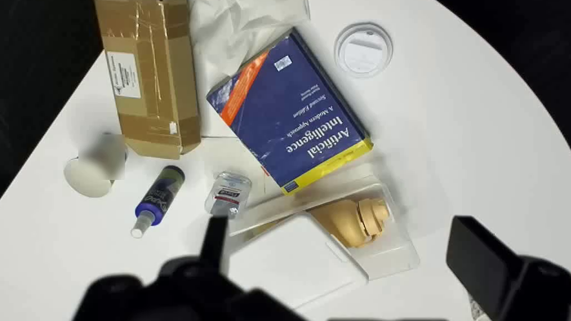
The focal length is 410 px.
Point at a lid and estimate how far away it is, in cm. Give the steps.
Pixel: (362, 46)
Opposite edges: (335, 49), (391, 49)
Size in pixels = 391 - 335 = 56 px
Actual size ≈ 9.0 cm
Depth = focal length * actual size / size in pixels = 410 * 9.0 / 56 = 65.9 cm
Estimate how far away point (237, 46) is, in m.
0.670
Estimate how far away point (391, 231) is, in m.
0.799
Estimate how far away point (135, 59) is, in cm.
66.8
